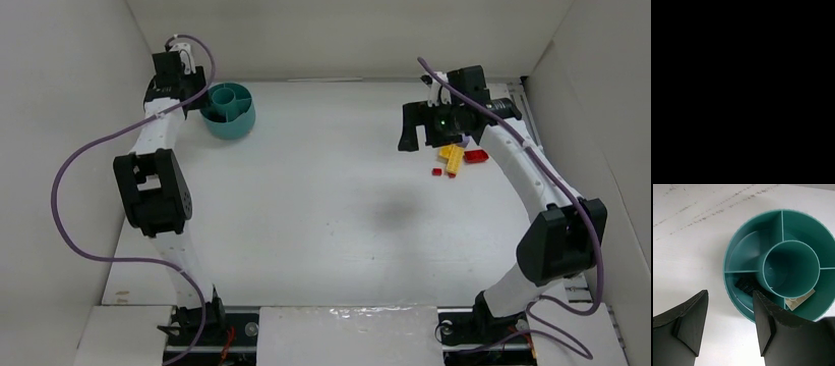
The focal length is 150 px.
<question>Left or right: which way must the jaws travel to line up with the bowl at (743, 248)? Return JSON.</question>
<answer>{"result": "right"}</answer>
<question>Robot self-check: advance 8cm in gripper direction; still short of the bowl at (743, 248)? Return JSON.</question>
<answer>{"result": true}</answer>
